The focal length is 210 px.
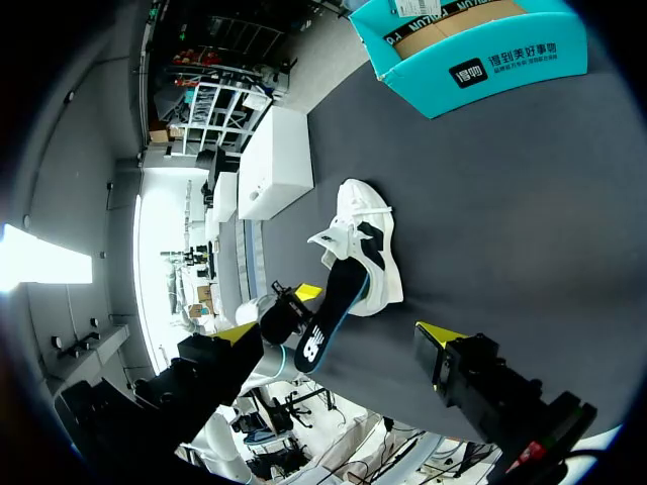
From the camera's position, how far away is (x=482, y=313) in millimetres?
280

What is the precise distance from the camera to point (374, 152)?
44.6 cm

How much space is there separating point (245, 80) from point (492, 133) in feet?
11.422

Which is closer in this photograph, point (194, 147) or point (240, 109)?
point (240, 109)

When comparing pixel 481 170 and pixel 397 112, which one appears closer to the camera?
pixel 481 170

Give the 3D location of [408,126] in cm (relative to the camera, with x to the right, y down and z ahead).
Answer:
(14.5, -25.2, 37.0)

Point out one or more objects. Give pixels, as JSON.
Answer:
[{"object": "teal shoebox", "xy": [475, 55]}]

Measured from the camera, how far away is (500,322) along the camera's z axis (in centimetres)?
25.2

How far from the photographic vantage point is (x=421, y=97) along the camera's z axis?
0.270 meters

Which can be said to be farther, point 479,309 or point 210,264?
point 210,264

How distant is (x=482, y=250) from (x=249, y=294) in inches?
51.69

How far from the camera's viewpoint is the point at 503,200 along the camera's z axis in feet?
0.817

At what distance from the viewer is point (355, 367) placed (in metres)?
0.518

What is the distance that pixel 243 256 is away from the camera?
4.315ft

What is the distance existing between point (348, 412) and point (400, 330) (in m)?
2.030

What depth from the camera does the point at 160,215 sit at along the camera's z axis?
3311mm

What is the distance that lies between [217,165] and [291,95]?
1621 millimetres

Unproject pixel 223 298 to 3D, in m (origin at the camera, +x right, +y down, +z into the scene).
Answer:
(-1.308, 0.568, 2.121)
